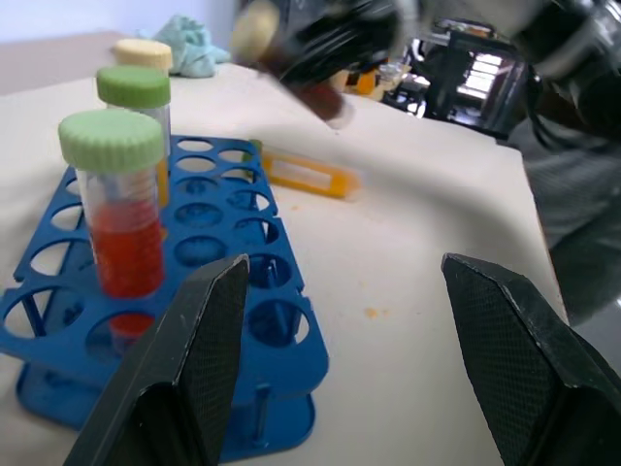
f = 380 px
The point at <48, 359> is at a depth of 0.133 m.
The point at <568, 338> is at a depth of 0.064 m.
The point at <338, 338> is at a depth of 0.223 m.
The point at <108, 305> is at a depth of 0.155 m.
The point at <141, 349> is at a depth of 0.064 m.
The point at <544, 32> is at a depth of 0.286 m.
